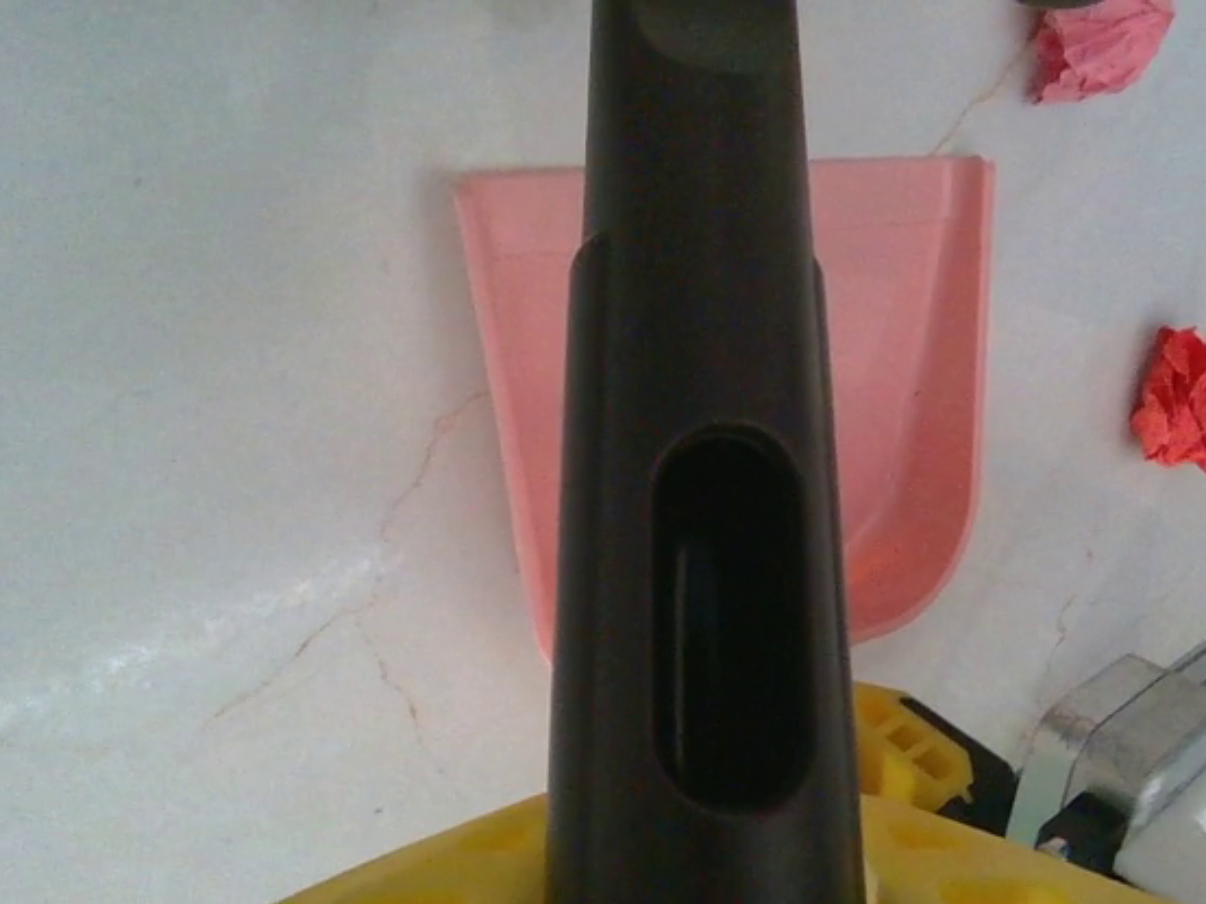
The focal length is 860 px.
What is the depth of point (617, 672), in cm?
6.6
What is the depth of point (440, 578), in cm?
20.2
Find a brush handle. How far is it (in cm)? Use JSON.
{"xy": [695, 547], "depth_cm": 8.0}
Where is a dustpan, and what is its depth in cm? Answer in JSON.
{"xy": [924, 371], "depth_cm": 25.3}
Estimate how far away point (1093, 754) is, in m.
0.155
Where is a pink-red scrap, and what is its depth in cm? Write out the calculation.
Pixel: (1098, 44)
Endpoints: (1032, 52), (1157, 52)
Span in pixels = 1157 - 1032 = 125 px
True span: about 3.0 cm
Depth = focal length * true span / span in pixels = 860 * 3.0 / 125 = 20.6 cm
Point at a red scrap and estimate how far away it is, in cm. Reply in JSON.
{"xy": [1196, 401], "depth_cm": 30.1}
